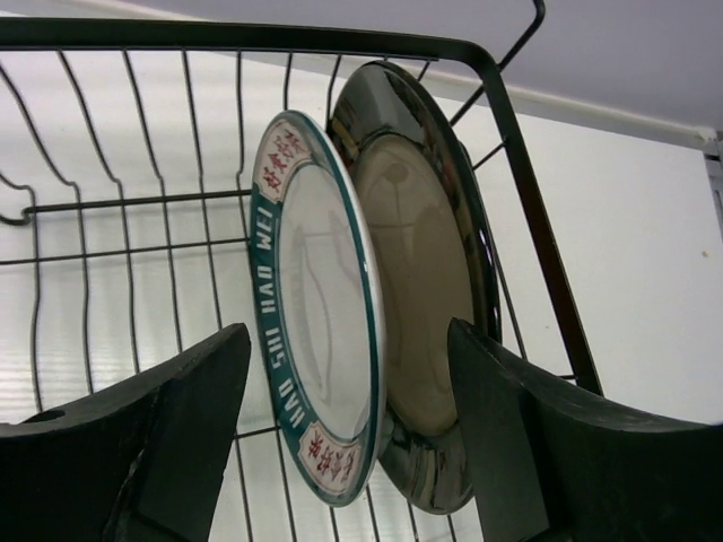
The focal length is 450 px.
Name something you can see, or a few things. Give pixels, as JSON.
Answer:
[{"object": "white teal-rimmed plate", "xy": [322, 360]}, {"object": "black-rimmed plate", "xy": [434, 281]}]

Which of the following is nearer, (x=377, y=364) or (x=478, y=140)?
(x=377, y=364)

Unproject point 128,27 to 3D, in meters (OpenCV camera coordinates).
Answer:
(-0.102, -0.107, 0.192)

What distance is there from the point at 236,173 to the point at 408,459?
0.250m

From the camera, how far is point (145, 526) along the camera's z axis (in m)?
0.076

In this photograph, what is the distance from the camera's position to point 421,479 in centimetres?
21.4

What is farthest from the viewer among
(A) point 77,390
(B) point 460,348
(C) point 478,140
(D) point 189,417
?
(C) point 478,140

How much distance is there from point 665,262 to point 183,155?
1.552 feet

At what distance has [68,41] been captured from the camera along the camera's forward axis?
0.610ft

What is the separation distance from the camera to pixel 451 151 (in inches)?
6.11

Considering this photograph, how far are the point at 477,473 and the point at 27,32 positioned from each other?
0.234 meters

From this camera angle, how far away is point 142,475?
74 millimetres

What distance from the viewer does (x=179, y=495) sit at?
8.8cm

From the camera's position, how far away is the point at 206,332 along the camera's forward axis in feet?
1.042

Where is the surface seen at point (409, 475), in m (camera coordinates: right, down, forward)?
(0.023, 0.102, 0.224)

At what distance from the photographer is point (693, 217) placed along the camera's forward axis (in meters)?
0.485

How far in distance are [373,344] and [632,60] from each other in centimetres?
44.8

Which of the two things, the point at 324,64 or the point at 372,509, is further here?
the point at 324,64
